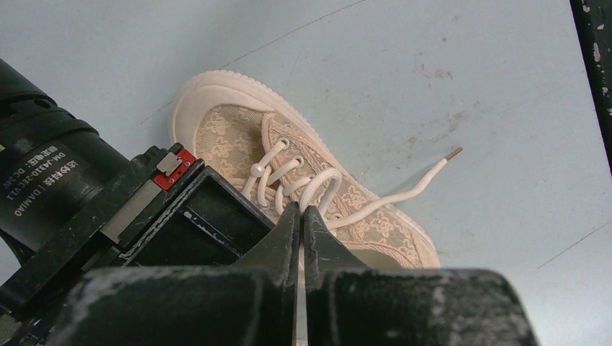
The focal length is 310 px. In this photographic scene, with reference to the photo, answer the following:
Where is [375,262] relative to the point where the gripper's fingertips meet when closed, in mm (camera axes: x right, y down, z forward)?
(46, 40, 52)

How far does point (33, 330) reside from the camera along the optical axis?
11.0 centimetres

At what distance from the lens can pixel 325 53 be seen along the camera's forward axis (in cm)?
25.1

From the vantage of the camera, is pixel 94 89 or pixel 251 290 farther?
pixel 94 89

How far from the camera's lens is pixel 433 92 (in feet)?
0.82

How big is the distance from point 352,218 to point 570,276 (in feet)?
0.72

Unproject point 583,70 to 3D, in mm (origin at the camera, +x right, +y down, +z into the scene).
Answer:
(214, -81, 239)

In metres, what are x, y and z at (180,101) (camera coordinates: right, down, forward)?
(-0.089, -0.051, 0.216)

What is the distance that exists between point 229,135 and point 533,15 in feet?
0.82

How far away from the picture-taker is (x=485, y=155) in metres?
0.26

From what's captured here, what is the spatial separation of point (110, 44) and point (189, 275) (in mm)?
300

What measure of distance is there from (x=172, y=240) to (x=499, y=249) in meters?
0.27

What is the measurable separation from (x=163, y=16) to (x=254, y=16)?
0.08 meters

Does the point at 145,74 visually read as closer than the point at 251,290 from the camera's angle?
No

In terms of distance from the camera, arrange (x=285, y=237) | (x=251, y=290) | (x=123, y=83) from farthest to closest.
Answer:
(x=123, y=83)
(x=285, y=237)
(x=251, y=290)

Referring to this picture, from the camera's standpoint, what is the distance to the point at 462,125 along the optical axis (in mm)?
252

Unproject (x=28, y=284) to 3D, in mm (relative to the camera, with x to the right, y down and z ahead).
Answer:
(-96, 38, 106)

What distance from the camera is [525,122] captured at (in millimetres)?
248

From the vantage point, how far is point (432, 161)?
0.26 meters

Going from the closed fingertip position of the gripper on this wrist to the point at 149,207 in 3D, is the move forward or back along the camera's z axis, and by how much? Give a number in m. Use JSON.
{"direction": "back", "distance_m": 0.031}

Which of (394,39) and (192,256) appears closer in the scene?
(192,256)

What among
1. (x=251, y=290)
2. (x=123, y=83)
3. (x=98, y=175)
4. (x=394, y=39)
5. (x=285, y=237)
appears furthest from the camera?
(x=123, y=83)

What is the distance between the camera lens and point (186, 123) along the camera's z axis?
8.53 inches

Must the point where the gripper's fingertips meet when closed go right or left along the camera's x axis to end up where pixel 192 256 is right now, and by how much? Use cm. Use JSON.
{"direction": "left", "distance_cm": 4.7}

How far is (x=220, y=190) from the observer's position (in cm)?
13.7

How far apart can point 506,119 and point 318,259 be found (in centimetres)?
23.9

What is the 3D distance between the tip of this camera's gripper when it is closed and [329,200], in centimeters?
4.5
